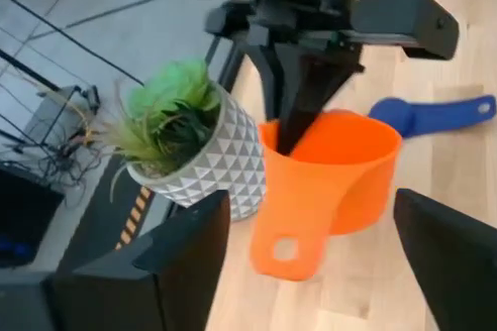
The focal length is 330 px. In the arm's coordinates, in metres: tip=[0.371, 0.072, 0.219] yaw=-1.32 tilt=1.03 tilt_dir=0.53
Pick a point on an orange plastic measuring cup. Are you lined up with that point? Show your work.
Orange plastic measuring cup: pixel (329, 181)
Where the gripper would land, going straight down: (406, 314)
Error right in the image ≈ -0.002 m
Error up in the image ≈ 0.028 m
Image right, in the arm's axes = (cos(yaw), sin(yaw)) = (cos(-1.32), sin(-1.32)) = (0.248, -0.969)
Image up, in the arm's axes = (-sin(yaw), cos(yaw)) = (0.969, 0.248)
Move = error right × image right + error up × image up = -0.002 × (0.248, -0.969) + 0.028 × (0.969, 0.248) = (0.027, 0.009) m
Target = tip + move = (0.371, 0.072) + (0.027, 0.009) = (0.398, 0.081) m
Distance to move = √(0.027² + 0.009²) = 0.028 m
Lined up (within 0.02 m)? 0.028 ≥ 0.02, so no
